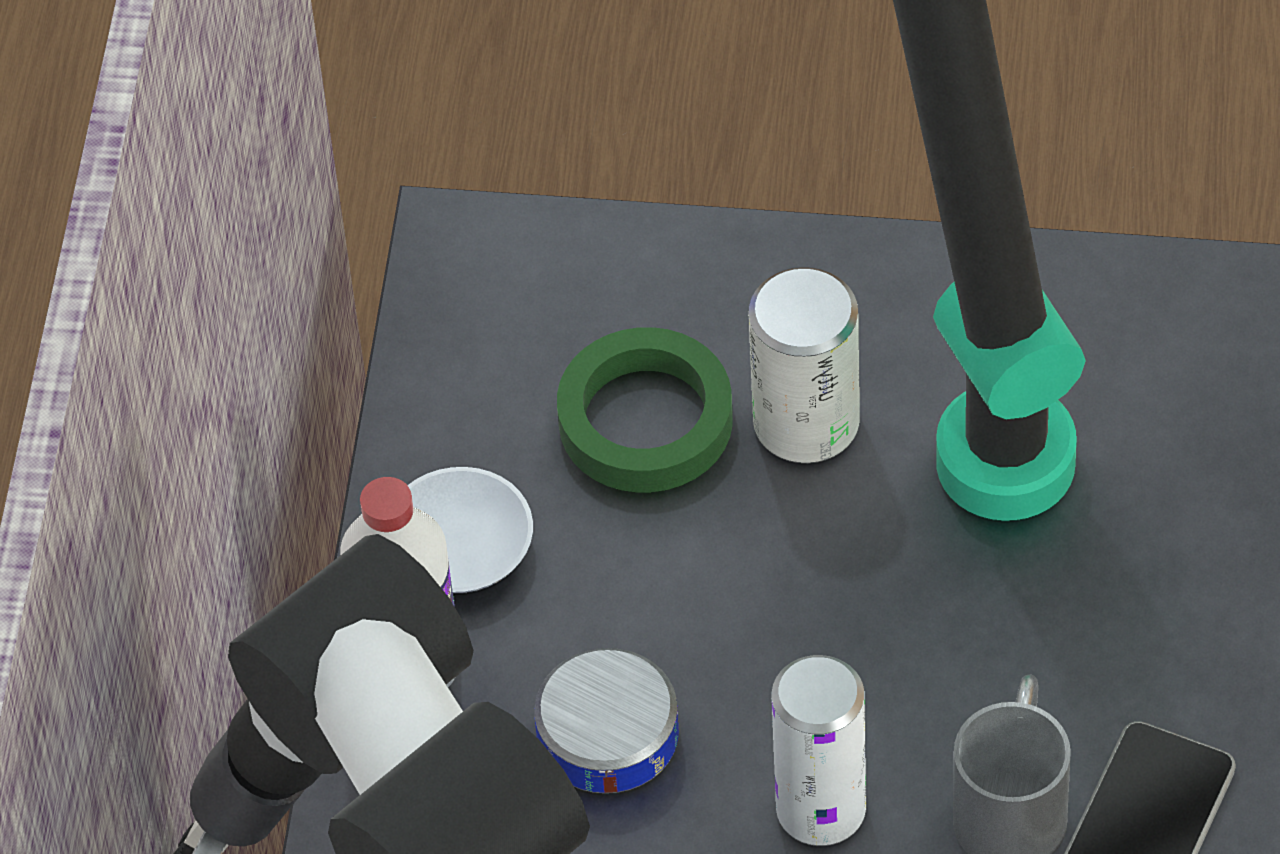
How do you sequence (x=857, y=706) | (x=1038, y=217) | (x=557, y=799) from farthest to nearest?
(x=1038, y=217), (x=857, y=706), (x=557, y=799)

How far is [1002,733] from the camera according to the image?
3107 mm

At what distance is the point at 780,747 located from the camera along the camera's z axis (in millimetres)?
3053

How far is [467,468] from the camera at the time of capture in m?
3.265

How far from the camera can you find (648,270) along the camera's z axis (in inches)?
132.74

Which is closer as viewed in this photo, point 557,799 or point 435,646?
point 557,799

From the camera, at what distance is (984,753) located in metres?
3.119

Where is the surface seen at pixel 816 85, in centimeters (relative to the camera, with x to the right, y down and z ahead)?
(14.8, -28.6, 443.8)

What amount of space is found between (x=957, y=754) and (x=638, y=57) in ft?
4.908

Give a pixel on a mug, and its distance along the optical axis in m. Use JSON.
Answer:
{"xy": [1011, 778], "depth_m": 3.142}

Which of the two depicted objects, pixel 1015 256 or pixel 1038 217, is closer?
pixel 1015 256

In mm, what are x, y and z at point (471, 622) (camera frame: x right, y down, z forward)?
(-102, 119, 3225)

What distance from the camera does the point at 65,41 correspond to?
177.14 inches

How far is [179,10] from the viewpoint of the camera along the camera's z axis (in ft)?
9.416

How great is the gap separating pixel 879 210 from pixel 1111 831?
131.7cm

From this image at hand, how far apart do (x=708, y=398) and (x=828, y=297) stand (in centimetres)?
12.4

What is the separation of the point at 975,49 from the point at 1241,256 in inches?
20.80

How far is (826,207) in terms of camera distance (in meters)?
4.365
